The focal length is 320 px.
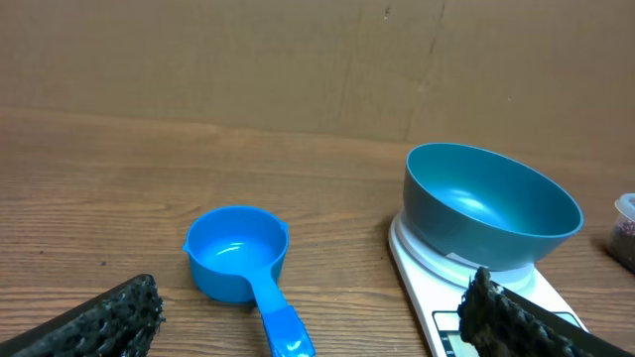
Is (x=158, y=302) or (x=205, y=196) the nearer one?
(x=158, y=302)

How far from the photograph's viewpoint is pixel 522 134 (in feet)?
2.264

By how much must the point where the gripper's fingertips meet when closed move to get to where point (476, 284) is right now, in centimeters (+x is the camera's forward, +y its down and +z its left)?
(0.0, -0.2, -4.8)

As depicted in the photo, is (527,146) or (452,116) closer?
(452,116)

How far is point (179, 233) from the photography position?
13.36 inches

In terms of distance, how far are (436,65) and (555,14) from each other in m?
0.226

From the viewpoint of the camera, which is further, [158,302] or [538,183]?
[538,183]

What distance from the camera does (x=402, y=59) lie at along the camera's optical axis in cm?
57.7

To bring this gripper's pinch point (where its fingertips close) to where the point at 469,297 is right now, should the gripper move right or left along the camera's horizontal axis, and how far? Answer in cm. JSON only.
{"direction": "right", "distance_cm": 4.7}

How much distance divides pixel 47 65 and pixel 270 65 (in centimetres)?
34.9

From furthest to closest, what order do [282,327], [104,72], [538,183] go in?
[104,72]
[538,183]
[282,327]

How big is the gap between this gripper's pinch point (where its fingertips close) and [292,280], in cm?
22.5

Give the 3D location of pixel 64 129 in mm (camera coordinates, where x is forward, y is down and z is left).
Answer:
(493, -77, 392)

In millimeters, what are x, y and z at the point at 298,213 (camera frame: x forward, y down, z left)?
(400, 43, 25)

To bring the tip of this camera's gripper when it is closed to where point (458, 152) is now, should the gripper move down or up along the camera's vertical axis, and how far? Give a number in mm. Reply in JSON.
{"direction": "up", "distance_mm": 67}

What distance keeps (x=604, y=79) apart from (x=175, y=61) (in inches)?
32.56

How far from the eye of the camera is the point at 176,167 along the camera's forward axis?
0.448 m

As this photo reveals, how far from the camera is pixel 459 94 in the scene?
0.626m

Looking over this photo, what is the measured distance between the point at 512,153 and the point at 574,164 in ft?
0.458

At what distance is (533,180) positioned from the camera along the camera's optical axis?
35.7cm

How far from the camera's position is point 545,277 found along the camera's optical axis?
1.198ft

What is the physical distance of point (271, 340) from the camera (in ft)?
0.659

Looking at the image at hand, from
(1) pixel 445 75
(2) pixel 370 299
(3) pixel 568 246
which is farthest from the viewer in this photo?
(1) pixel 445 75

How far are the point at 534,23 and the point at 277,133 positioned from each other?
1.654 ft

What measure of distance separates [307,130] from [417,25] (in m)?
0.266

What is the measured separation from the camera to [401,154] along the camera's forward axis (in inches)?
23.53

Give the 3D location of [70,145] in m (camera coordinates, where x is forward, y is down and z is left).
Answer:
(0.456, -0.049, 0.354)
